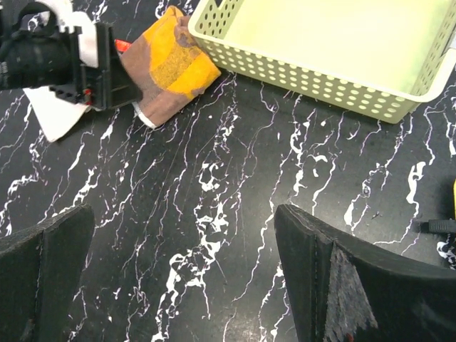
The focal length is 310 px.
Quick check: fingertips to the towel near <172, 69>, along the approach axis, how far, in mm? -> 312
For the next grasp on the towel near <172, 69>, shift left or shift right? -> left
